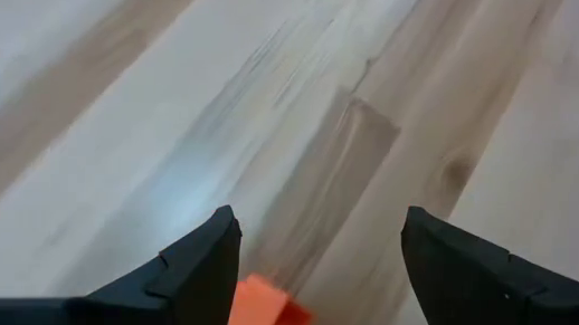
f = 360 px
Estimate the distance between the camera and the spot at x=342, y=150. 0.179 meters
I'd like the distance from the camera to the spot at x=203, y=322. 0.073 meters
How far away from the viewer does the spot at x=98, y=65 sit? 0.170 meters
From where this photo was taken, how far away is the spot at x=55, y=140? 0.158 meters
